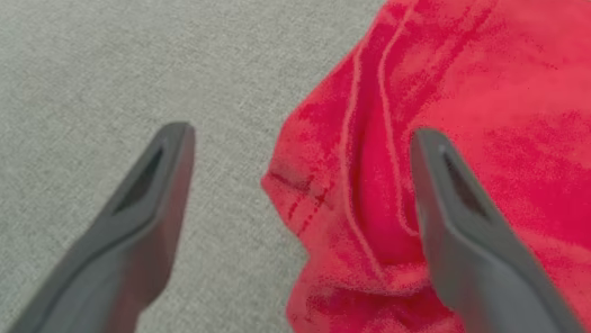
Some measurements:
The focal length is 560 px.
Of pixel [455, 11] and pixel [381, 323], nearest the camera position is pixel [381, 323].
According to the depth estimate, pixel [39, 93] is 286 mm from the camera.
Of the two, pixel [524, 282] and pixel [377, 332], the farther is pixel [377, 332].
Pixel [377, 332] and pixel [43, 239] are 150 mm apart.
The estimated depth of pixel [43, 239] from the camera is 220 mm.
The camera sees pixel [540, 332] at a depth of 71 mm.
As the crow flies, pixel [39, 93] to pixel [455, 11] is 225 mm.
